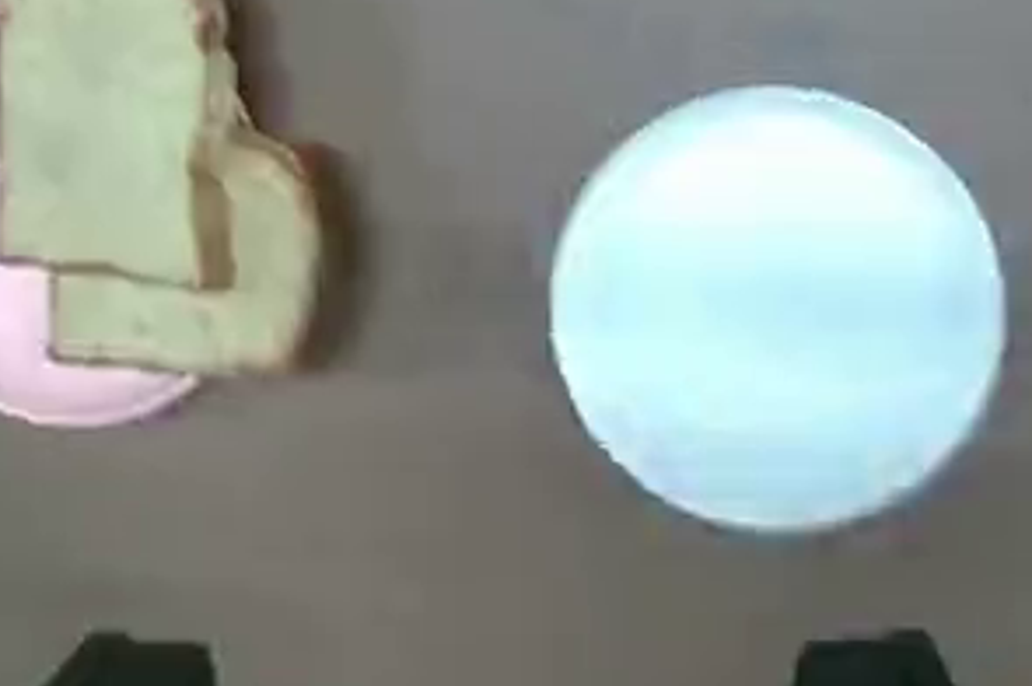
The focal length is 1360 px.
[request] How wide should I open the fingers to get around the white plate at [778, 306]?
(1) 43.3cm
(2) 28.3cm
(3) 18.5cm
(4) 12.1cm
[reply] 3
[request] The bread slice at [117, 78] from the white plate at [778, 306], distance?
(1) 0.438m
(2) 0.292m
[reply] 2
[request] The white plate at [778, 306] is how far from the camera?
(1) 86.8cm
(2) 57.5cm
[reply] 2
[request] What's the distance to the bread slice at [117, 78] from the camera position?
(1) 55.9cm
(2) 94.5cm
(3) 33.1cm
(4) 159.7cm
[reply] 1
